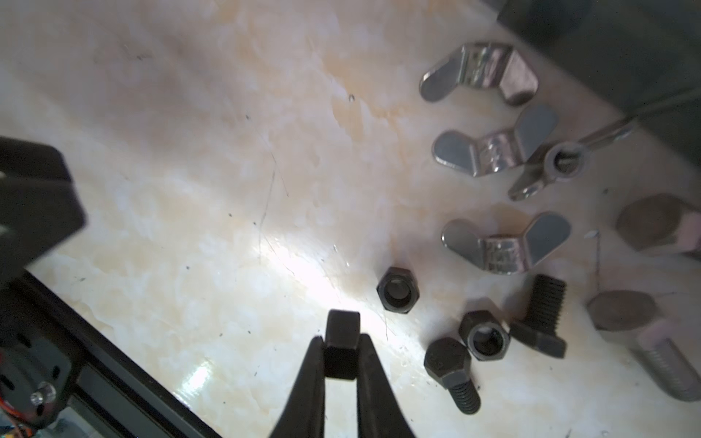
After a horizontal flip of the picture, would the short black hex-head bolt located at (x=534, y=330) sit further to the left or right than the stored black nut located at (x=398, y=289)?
left
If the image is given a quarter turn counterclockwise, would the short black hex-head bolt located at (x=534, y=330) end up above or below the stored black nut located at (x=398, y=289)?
above
